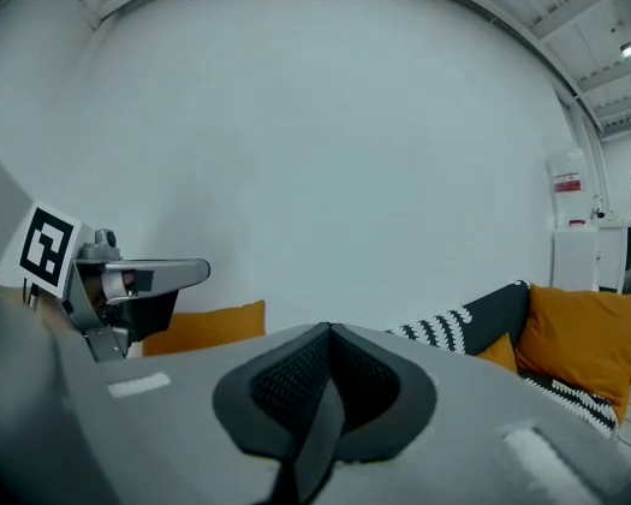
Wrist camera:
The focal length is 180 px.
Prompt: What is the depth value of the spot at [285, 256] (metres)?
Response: 0.498m.

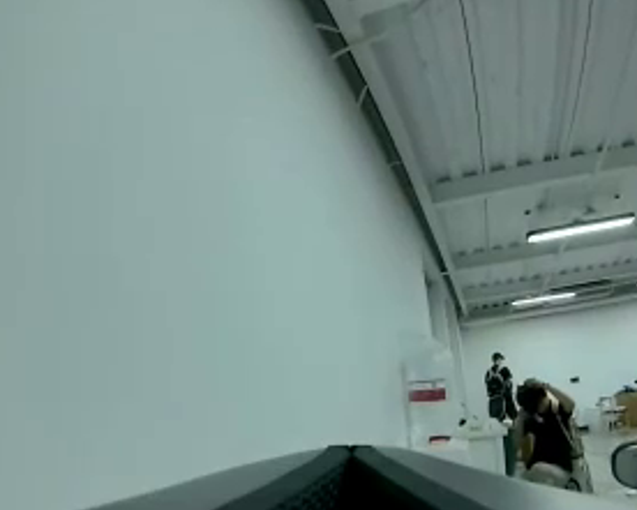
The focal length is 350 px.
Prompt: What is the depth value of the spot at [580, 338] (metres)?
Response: 4.553m.

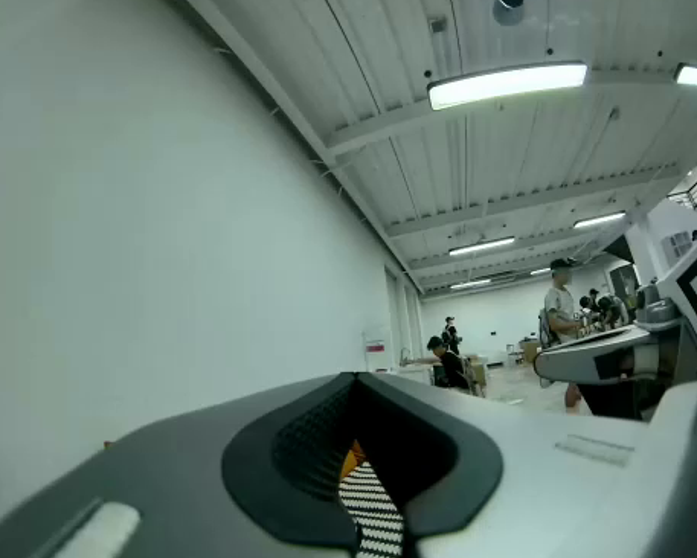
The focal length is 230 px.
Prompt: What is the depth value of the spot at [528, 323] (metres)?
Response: 4.480m.

